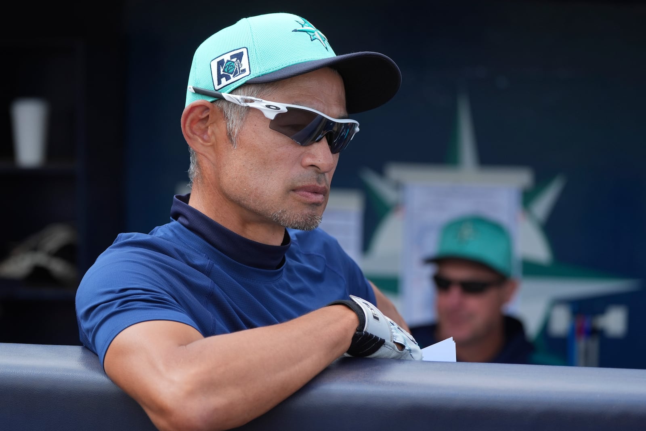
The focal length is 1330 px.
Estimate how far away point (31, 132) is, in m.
6.41
